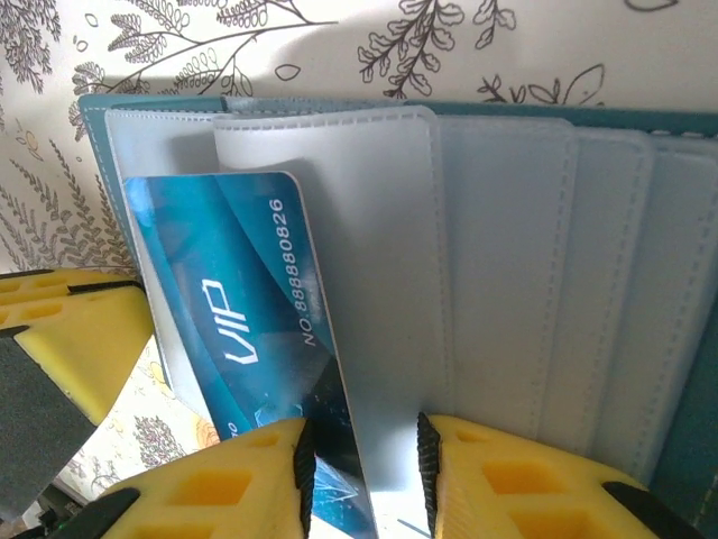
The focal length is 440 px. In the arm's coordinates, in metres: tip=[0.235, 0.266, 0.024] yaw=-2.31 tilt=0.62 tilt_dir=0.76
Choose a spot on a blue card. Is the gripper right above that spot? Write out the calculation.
Blue card: pixel (224, 303)
Where the gripper would land: (367, 436)
Offset right in the image ≈ -0.028 m
Offset up in the image ≈ 0.028 m
Image right, in the arm's axes = (cos(yaw), sin(yaw)) = (cos(-2.31), sin(-2.31)) = (-0.674, -0.739)
Image up, in the arm's axes = (-sin(yaw), cos(yaw)) = (0.739, -0.674)
Move = offset right × image right + offset up × image up = -0.028 × (-0.674, -0.739) + 0.028 × (0.739, -0.674) = (0.040, 0.002) m
Target = tip + move = (0.235, 0.266) + (0.040, 0.002) = (0.275, 0.268) m
Distance to move = √(0.040² + 0.002²) = 0.040 m
Lined up (within 0.02 m)? 0.040 ≥ 0.02, so no
